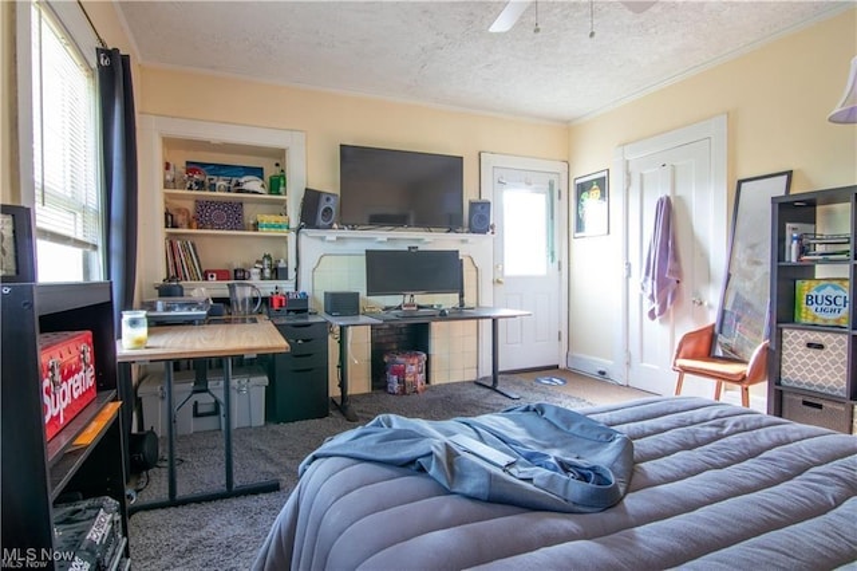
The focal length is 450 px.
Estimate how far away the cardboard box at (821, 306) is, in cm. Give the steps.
Opposite edges: (794, 303), (849, 302)
Actual span ≈ 30.6 cm
Span in the image = √((849 − 794)² + (303 − 302)²) = 55 px
Distance = focal length × actual span / span in the image = 450 × 30.6 / 55 = 250.4 cm
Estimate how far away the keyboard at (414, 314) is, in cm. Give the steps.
Opposite edges: (390, 313), (438, 313)
Actual span ≈ 38.5 cm
Span in the image = 438 − 390 = 48 px
Distance = focal length × actual span / span in the image = 450 × 38.5 / 48 = 360.9 cm
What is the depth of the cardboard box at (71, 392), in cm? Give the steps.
Opposite edges: (44, 332), (51, 440)
Actual span ≈ 26.2 cm
Span in the image = √((51 − 44)² + (440 − 332)²) = 108 px
Distance = focal length × actual span / span in the image = 450 × 26.2 / 108 = 109.2 cm
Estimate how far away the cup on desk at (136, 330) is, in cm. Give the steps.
Opposite edges: (134, 310), (134, 349)
Actual span ≈ 16.5 cm
Span in the image = 349 − 310 = 39 px
Distance = focal length × actual span / span in the image = 450 × 16.5 / 39 = 190.4 cm
